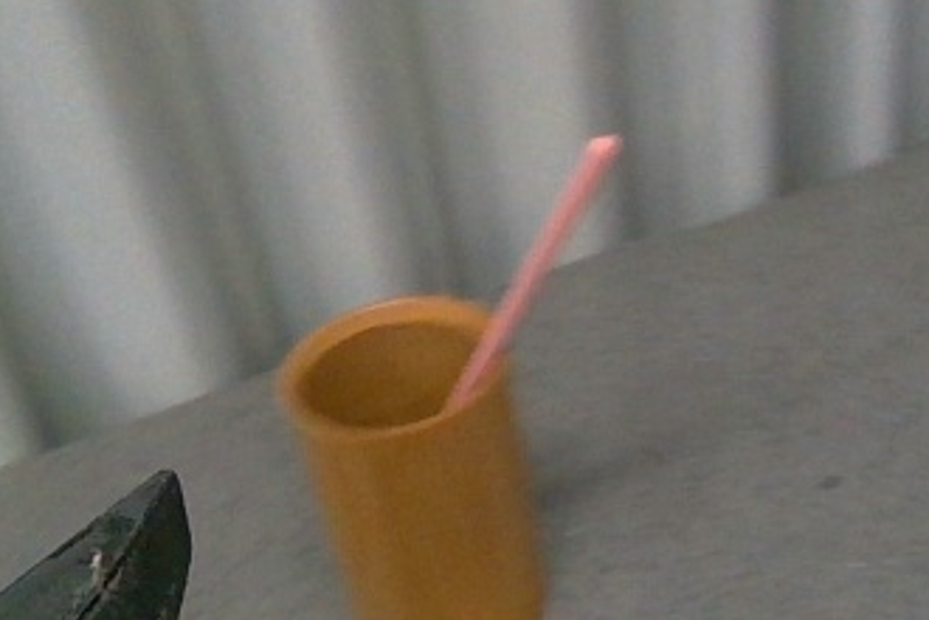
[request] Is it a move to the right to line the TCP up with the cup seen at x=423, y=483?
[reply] No
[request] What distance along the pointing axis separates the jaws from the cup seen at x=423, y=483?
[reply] 21.3 cm
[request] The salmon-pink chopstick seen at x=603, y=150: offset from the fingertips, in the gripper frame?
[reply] Right by 1.3 cm, down by 7.8 cm, forward by 24.2 cm
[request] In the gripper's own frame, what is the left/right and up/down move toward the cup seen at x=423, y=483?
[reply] Left by 4.6 cm, down by 18.8 cm
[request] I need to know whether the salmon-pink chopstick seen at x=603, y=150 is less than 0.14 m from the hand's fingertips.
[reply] No
